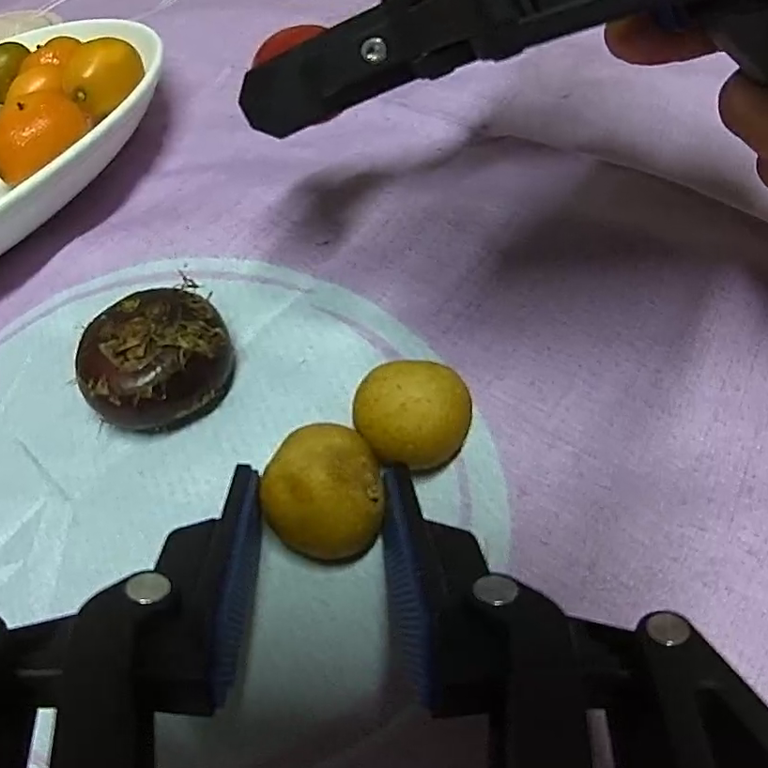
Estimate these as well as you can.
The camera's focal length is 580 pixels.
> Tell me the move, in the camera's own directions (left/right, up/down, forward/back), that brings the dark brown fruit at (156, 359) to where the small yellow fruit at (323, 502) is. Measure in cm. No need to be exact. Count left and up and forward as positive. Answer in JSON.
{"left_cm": -4, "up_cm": -3, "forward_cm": -3}
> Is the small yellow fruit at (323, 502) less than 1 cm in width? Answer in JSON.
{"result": false}
